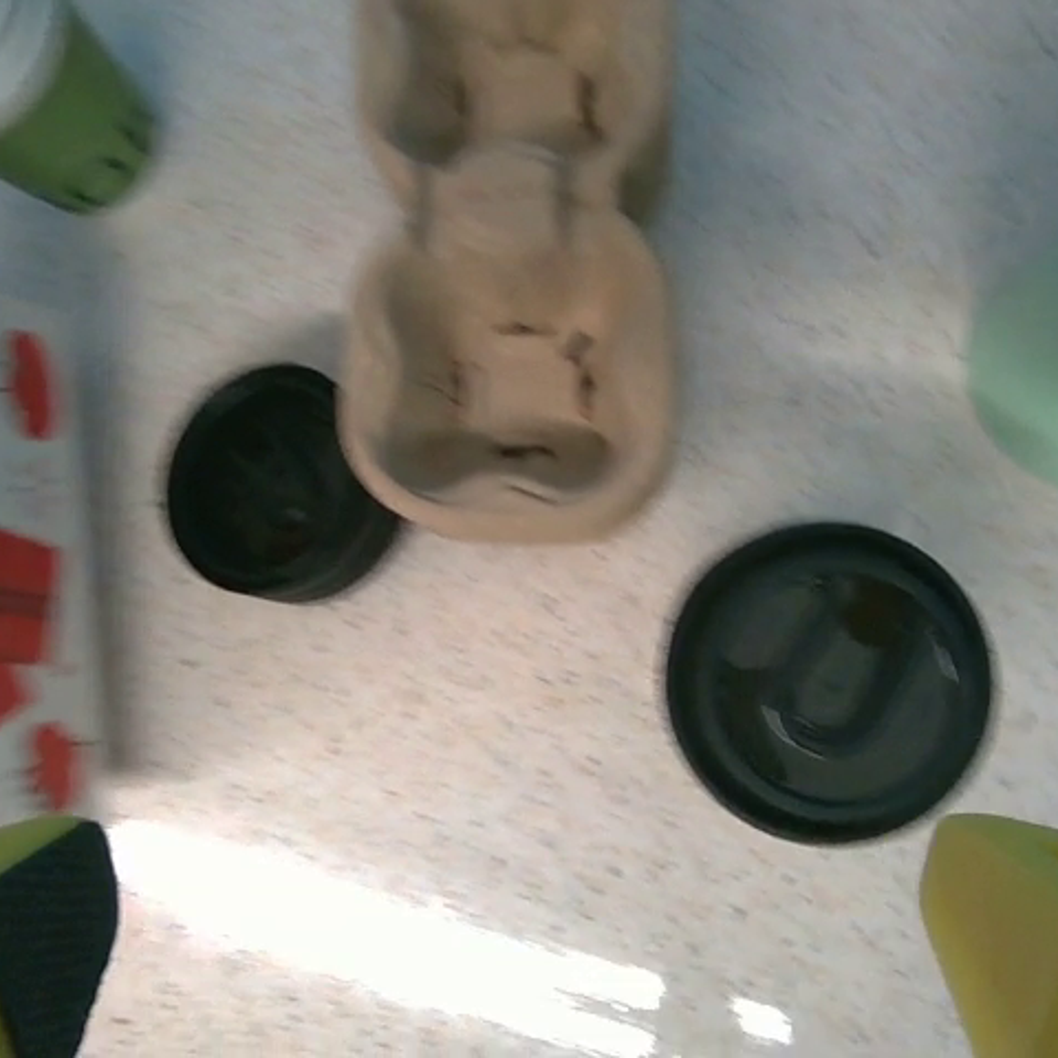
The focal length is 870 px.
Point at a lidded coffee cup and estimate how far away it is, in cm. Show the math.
Location: (827, 679)
Edges: (664, 683), (992, 683)
Span in the image = 992 − 664 = 328 px
Real span ≈ 8.4 cm
Depth = focal length × real span / span in the image = 870 × 8.4 / 328 = 22.3 cm
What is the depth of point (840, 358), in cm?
35.0
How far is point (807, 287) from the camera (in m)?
0.355
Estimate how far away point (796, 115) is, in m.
0.362
